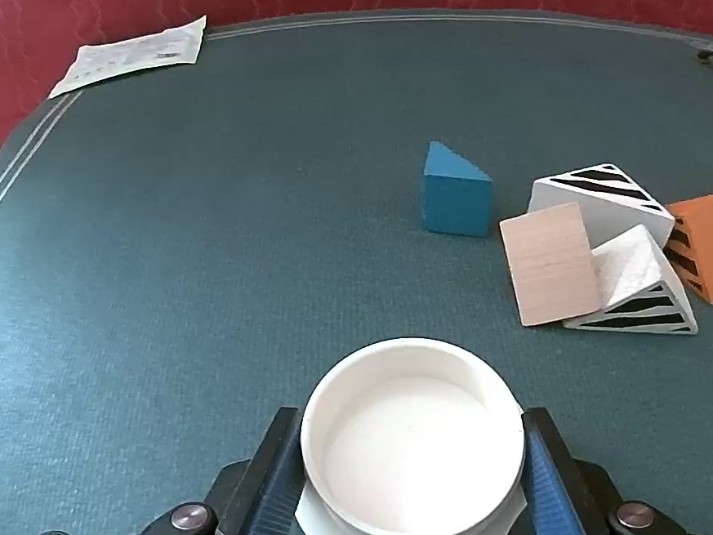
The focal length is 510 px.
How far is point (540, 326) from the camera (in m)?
0.176
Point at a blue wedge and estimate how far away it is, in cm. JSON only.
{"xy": [453, 190], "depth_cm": 19.2}
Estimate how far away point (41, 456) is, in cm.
12.8
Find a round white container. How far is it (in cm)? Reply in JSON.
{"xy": [412, 441], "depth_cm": 10.9}
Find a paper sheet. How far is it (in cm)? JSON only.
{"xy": [133, 60], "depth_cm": 35.8}
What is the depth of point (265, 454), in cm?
9.3
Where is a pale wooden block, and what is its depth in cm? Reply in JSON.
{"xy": [550, 264], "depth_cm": 17.0}
